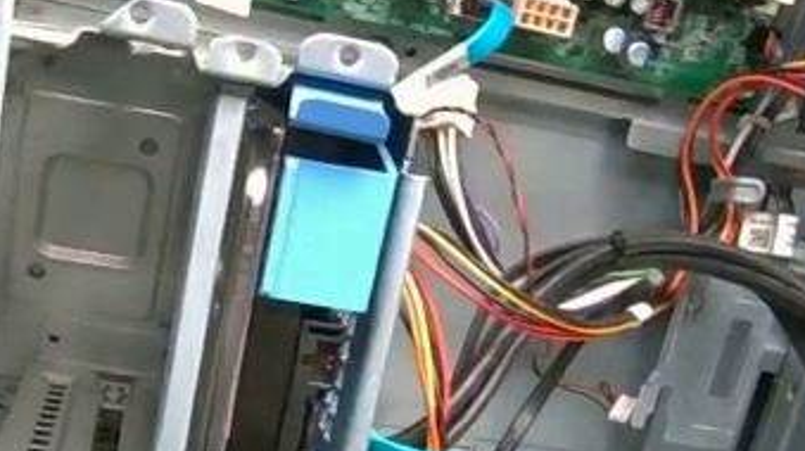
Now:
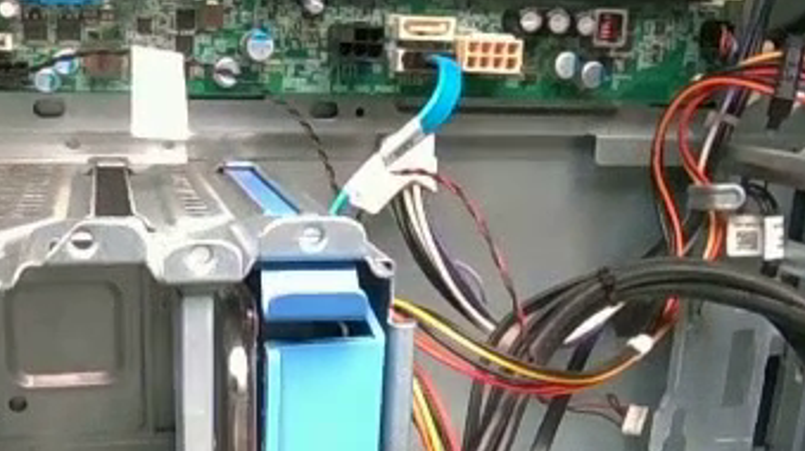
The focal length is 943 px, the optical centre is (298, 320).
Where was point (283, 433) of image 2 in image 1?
[288, 241]
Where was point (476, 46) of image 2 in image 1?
[532, 3]
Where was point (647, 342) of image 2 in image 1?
[646, 312]
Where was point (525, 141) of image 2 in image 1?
[564, 113]
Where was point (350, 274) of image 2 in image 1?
[376, 105]
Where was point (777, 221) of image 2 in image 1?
[791, 221]
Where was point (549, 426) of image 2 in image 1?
[539, 396]
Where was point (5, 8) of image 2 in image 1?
out of view
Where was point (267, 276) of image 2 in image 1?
[299, 92]
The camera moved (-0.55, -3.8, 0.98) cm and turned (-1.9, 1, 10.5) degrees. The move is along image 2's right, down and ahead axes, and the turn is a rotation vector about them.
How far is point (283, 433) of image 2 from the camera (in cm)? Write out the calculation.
In image 1: (288, 241)
Lens distortion: small
Without the rotation = (288, 241) rotated by (1.9, -1, -10.5) degrees = (254, 214)
Parallax in y = 214 - 433 = -219 px
Pixels from centre = 214 - 320 = -106 px
Depth = (focal length × move down - pixels from centre × move ahead) / parallax = (943 × (-3.8) - (-106) × 0.98) / (-219) = (-3583.4 - (-103.88)) / (-219) = -3479.52 / (-219) = 15.9 cm
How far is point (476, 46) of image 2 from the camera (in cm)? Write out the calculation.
In image 1: (532, 3)
Lens distortion: small
Without the rotation = (532, 3) rotated by (1.9, -1, -10.5) degrees = (453, -67)
Parallax in y = -67 - 46 = -113 px
Pixels from centre = -67 - 320 = -387 px
Depth = (focal length × move down - pixels from centre × move ahead) / parallax = (943 × (-3.8) - (-387) × 0.98) / (-113) = (-3583.4 - (-379.26)) / (-113) = -3204.14 / (-113) = 28.4 cm
